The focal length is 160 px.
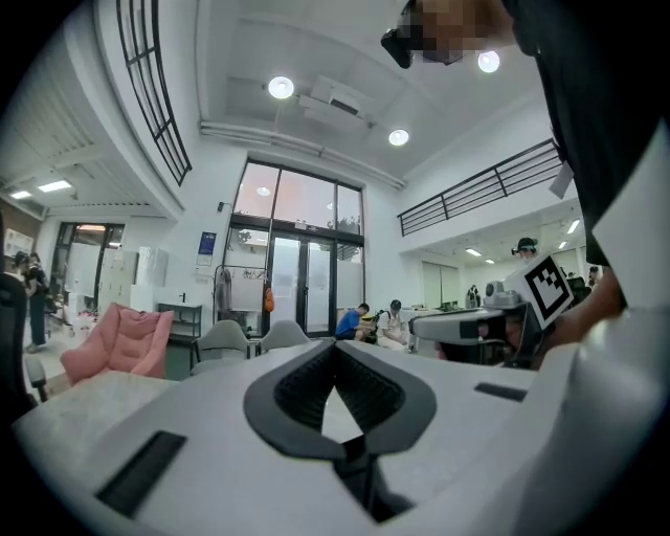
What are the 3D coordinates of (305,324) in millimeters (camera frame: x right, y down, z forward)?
(-682, 1395, 3630)

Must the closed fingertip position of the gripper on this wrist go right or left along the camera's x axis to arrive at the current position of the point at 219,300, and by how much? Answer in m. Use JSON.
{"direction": "left", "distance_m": 2.239}

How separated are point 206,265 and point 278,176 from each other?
2.907 metres

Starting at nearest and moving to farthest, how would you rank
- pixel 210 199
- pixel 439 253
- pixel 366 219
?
pixel 210 199 → pixel 366 219 → pixel 439 253

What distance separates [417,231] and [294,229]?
354.6 centimetres

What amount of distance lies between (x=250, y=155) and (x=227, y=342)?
4448 mm

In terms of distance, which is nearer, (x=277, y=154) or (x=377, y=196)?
(x=277, y=154)

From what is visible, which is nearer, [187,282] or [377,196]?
[187,282]

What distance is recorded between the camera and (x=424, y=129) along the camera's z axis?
325.0 centimetres

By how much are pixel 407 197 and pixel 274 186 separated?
4247 mm

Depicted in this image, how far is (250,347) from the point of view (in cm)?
126.1

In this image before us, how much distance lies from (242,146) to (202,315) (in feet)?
13.469

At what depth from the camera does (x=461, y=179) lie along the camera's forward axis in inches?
126.41

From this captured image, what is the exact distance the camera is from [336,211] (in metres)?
4.506

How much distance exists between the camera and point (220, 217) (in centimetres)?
280.4

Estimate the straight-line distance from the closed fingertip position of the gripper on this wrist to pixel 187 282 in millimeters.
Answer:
3583

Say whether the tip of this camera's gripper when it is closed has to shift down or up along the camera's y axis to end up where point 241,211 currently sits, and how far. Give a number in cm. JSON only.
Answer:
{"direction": "up", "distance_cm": 130.7}

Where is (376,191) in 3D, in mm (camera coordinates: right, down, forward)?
(1437, -2527, 4957)

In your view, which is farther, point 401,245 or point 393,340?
point 401,245

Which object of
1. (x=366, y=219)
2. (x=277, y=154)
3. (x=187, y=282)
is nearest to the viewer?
(x=187, y=282)

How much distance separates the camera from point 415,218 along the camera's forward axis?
4583 mm

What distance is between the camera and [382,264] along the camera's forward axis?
4.555 metres

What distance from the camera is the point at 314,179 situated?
4.382 metres

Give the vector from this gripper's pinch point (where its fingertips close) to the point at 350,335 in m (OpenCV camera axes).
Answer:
(0.293, 1.222, 2.634)

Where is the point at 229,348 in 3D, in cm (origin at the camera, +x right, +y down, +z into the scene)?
(-98.8, 78.5, 125.1)

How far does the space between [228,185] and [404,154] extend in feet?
16.836

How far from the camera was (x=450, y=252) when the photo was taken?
484.8 centimetres
